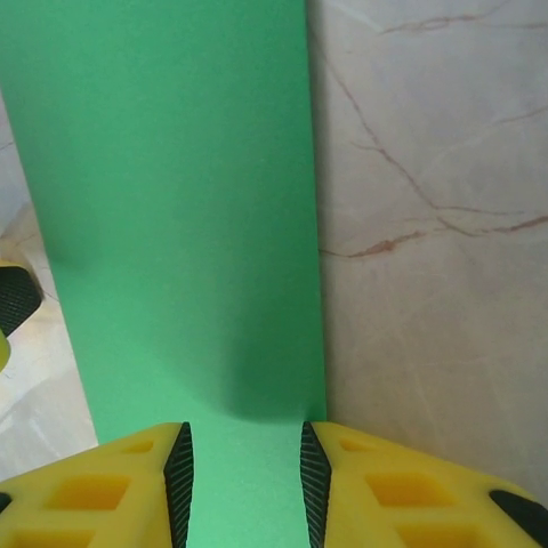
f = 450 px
Operator: how to center the jaws on the green paper near 159,114? left or right, up or down, how much
Give it in centimeters.
Robot: left: 1.7, then up: 6.2
Operator: Please tell me the depth of the green paper near 159,114 as seen from the camera. Give it in centimeters. Number only.
Robot: 8.8
